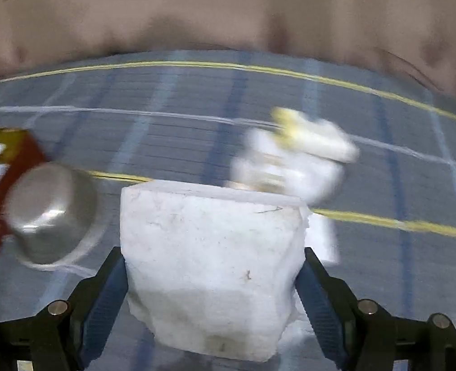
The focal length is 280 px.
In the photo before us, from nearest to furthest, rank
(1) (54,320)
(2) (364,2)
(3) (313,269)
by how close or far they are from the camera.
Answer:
(1) (54,320) → (3) (313,269) → (2) (364,2)

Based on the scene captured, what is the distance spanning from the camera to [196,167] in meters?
0.290

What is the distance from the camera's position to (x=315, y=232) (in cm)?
22.3

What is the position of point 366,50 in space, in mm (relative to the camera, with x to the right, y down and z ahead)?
(222, -210, 360)

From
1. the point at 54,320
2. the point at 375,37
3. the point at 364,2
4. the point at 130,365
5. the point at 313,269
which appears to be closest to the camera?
the point at 54,320

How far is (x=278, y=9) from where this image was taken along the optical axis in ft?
1.110

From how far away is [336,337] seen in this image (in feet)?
0.217

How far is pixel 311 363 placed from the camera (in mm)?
171

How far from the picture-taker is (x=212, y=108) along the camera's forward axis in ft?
1.140

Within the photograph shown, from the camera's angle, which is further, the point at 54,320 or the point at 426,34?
the point at 426,34

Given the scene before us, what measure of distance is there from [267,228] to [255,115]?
26.6 cm

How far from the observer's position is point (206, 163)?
294 millimetres

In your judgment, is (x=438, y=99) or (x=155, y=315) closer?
(x=155, y=315)

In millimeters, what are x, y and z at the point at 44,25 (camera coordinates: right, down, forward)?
(-355, -315, 387)

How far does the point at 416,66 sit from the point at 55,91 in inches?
24.74

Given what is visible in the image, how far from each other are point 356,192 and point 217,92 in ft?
0.733

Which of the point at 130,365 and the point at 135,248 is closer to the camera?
the point at 135,248

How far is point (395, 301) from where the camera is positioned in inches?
7.65

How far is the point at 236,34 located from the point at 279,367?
0.429 m

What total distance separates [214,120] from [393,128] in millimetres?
242

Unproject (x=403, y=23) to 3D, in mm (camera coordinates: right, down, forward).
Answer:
(271, -241, 303)

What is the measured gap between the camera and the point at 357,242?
23.2 cm

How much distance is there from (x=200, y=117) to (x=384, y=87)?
0.939ft
